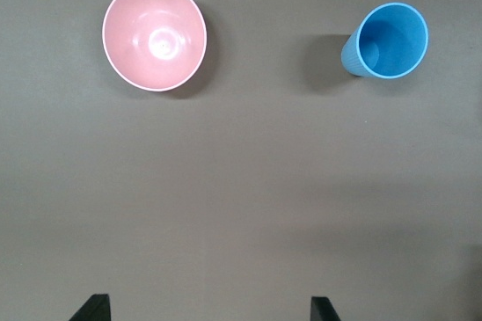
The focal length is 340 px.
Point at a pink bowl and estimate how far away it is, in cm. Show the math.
Pixel: (155, 29)
Endpoints: (103, 36), (206, 36)
Apparent size = 206 - 103 = 103 px
Actual size ≈ 13.4 cm
Distance from the camera = focal length * actual size / apparent size = 340 * 13.4 / 103 = 44.2 cm
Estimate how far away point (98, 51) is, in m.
0.491
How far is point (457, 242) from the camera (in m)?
0.538
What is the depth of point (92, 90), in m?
0.502
